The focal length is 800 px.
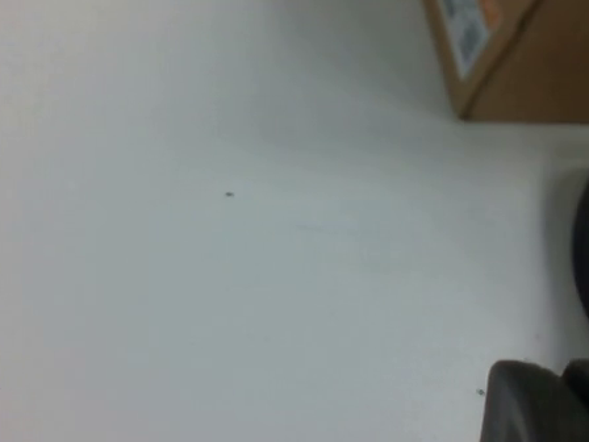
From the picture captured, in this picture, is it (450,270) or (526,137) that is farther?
(526,137)

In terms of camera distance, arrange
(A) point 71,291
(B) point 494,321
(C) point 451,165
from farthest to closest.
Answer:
(C) point 451,165, (B) point 494,321, (A) point 71,291

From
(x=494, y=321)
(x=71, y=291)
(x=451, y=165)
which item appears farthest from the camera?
(x=451, y=165)

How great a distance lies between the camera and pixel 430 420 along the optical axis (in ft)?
1.214

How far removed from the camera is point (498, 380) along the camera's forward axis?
0.109m

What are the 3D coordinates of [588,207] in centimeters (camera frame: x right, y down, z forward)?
(15.5, -0.7, 43.6)

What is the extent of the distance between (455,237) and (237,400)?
15.3cm

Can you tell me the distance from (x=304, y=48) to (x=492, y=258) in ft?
0.549

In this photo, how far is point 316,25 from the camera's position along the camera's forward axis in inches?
19.56

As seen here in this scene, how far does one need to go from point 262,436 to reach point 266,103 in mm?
194

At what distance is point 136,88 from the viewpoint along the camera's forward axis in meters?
0.440

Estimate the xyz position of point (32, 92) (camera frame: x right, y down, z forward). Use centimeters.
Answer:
(-14.0, -6.8, 42.3)

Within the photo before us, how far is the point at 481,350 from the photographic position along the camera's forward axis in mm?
396

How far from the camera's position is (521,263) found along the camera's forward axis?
0.431 m

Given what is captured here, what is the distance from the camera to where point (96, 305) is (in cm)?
36.5

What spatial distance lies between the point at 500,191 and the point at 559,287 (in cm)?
6.3

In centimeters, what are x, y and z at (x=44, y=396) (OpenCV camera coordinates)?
(-10.8, 7.6, 33.7)

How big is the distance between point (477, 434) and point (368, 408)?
0.052 m

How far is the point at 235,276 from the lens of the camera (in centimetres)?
38.9

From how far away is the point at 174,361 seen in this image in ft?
1.176

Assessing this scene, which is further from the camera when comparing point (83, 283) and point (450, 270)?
point (450, 270)

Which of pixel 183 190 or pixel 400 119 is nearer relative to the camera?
pixel 183 190

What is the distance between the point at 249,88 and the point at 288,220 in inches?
3.54
